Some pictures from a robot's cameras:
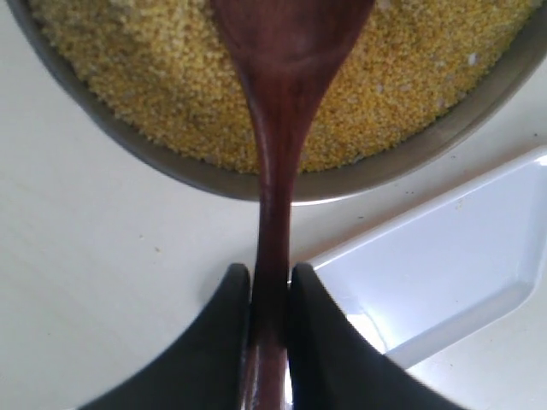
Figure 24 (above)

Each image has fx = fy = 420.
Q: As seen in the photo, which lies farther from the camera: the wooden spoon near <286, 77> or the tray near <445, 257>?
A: Probably the tray.
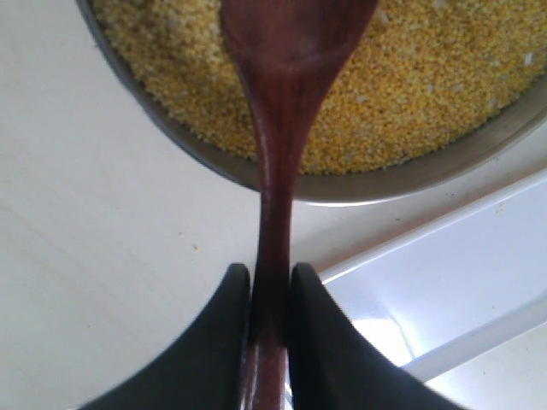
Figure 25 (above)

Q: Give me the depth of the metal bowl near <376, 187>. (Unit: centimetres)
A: Maybe 13.1 cm.
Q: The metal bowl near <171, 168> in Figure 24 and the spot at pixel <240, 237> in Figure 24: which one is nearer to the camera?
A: The closer one is the metal bowl near <171, 168> in Figure 24.
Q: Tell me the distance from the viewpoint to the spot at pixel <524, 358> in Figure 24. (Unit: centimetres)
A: Roughly 50.0 cm from the viewpoint.
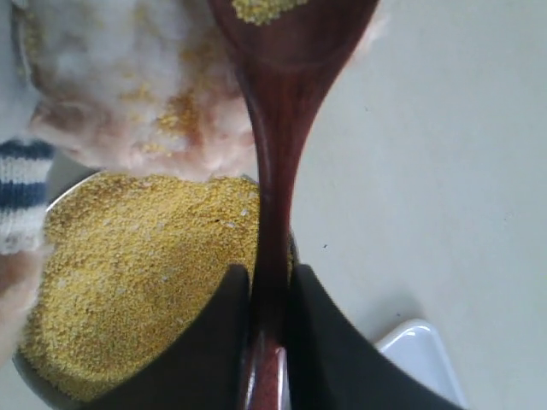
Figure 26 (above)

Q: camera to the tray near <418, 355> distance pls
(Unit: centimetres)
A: Around 38.6 cm.
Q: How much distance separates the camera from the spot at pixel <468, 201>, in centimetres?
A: 38.1 cm from the camera.
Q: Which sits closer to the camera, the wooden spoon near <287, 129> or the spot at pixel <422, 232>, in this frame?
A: The wooden spoon near <287, 129>, by the look of it.
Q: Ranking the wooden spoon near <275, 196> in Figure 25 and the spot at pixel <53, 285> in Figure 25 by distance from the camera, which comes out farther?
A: The spot at pixel <53, 285> in Figure 25 is further away.
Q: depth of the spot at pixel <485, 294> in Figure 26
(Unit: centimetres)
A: Depth: 40.8 cm.
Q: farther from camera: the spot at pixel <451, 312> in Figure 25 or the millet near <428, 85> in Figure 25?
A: Farther: the spot at pixel <451, 312> in Figure 25
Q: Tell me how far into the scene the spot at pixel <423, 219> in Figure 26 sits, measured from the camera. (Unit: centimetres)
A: Roughly 36.5 cm.
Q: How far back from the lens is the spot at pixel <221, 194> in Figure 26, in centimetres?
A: 22.8 cm.
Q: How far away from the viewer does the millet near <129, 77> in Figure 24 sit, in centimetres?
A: It's 10.2 cm away.
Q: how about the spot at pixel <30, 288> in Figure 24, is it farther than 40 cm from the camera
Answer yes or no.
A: no
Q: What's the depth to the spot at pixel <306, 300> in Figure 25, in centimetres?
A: The depth is 9.5 cm.
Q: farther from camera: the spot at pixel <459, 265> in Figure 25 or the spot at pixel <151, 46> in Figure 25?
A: That's the spot at pixel <459, 265> in Figure 25.
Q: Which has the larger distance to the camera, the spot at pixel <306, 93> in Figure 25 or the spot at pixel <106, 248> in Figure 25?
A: It's the spot at pixel <106, 248> in Figure 25.
